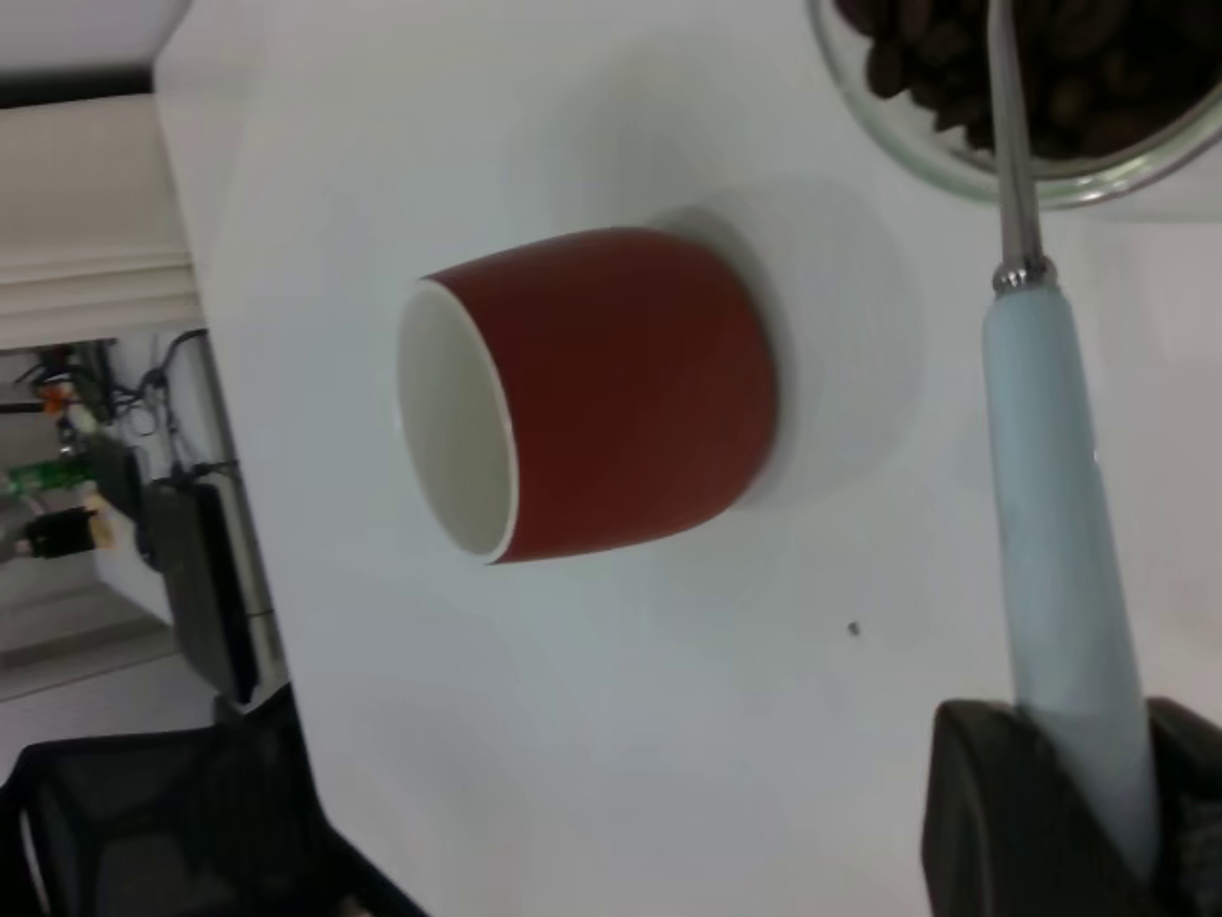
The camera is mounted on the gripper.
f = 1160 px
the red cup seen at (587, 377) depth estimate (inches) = 11.6
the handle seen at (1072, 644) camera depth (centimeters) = 11.6
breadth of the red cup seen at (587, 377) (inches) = 4.4
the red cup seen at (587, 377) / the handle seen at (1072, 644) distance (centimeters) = 19.0
